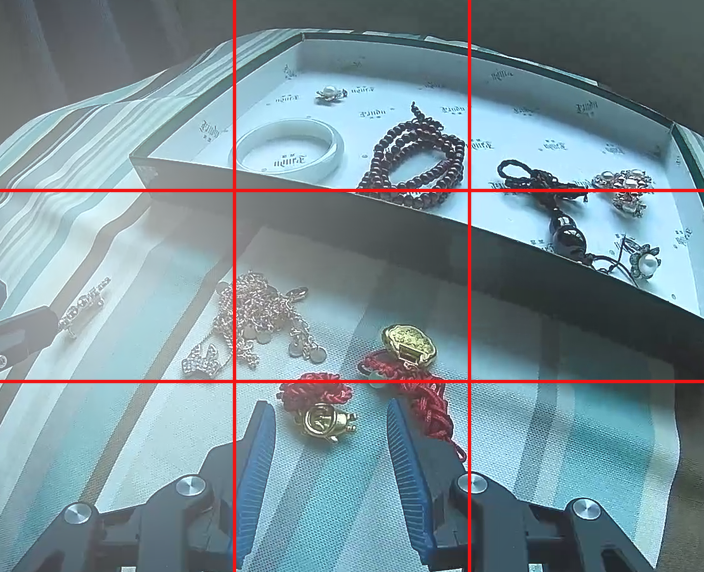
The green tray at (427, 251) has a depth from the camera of 15.7cm.
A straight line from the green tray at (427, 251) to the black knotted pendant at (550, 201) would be 8.8cm long.
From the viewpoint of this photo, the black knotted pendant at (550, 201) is 18.7cm away.
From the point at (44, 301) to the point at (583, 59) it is 79.0cm.
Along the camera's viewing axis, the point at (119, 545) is 5.5cm out.
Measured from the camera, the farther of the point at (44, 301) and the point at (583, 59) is the point at (583, 59).
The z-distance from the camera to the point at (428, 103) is 26.5cm.
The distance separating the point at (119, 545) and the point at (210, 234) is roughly 16.0cm.
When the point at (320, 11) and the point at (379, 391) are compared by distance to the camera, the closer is the point at (379, 391).
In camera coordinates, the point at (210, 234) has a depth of 19.1cm.
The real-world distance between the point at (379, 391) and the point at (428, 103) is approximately 22.2cm.
